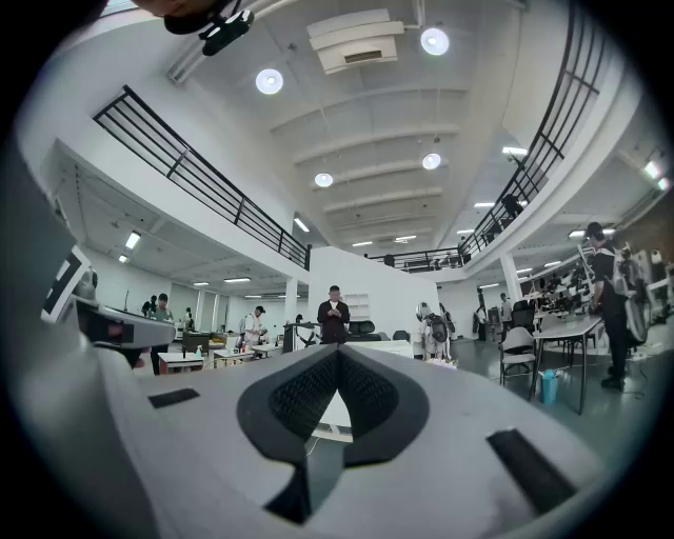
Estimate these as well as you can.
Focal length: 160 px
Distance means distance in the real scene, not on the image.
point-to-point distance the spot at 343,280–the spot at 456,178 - 577 centimeters
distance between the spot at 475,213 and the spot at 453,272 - 360 centimeters
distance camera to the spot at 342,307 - 272 centimeters
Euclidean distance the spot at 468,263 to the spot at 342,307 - 528 centimeters
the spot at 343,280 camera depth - 511 centimeters
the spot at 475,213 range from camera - 615 centimeters
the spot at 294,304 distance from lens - 456 centimeters
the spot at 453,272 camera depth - 551 centimeters
